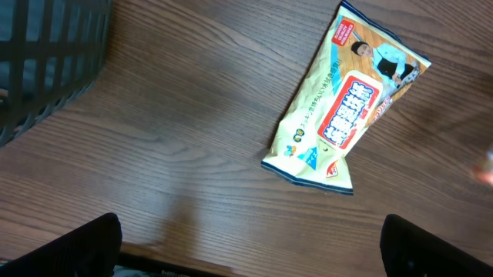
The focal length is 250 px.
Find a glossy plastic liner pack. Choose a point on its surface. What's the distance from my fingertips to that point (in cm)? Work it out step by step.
Where the fingertips would meet: at (245, 227), depth ≈ 9.5 cm
Glossy plastic liner pack: at (365, 69), depth ≈ 30.2 cm
Forward = object depth - fingertip depth = 30.2 - 9.5 = 20.7 cm
Right of the fingertips ≈ 14.4 cm
Down from the fingertips ≈ -11.8 cm
Straight-line distance = √(forward² + right² + down²) = √(20.7² + 14.4² + (-11.8)²) = 27.8 cm
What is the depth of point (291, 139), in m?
0.332
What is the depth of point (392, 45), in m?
0.307
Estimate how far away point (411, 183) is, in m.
0.413
